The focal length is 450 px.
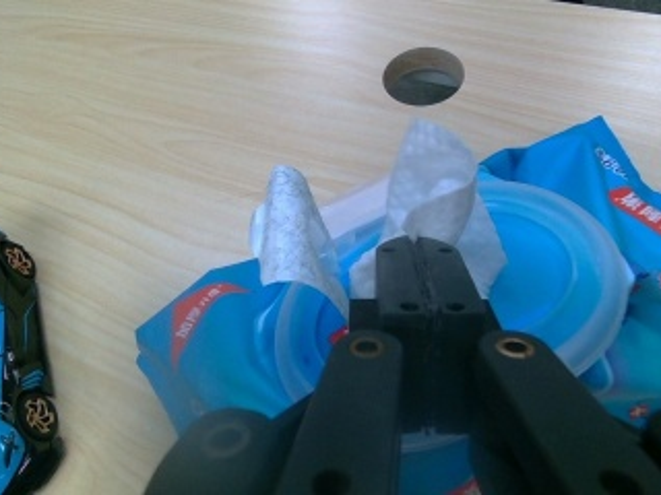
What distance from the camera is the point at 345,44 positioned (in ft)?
0.977

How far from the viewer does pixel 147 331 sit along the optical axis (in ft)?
0.568

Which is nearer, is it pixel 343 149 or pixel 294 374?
pixel 294 374

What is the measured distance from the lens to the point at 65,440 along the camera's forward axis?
21.6 centimetres

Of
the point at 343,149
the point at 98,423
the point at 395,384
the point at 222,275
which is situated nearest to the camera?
the point at 395,384

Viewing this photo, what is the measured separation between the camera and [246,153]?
0.891ft

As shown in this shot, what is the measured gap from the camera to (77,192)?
28.6 centimetres

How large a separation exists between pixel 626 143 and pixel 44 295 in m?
0.321

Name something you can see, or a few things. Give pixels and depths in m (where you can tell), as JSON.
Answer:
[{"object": "white wipe", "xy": [432, 194]}, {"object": "blue wipes pack", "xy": [659, 256], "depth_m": 0.146}]

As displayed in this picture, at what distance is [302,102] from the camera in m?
0.281

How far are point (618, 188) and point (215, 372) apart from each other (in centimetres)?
16.2

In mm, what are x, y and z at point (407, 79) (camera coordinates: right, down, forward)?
(50, -109, 286)

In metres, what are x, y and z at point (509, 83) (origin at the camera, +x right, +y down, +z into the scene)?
(0.106, -0.097, 0.255)

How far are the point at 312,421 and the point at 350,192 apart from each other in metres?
0.188

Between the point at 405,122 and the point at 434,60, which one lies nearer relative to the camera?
the point at 405,122

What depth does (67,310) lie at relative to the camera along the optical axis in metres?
0.248

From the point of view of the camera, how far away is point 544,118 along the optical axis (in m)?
0.239

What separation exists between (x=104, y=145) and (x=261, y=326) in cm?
21.3
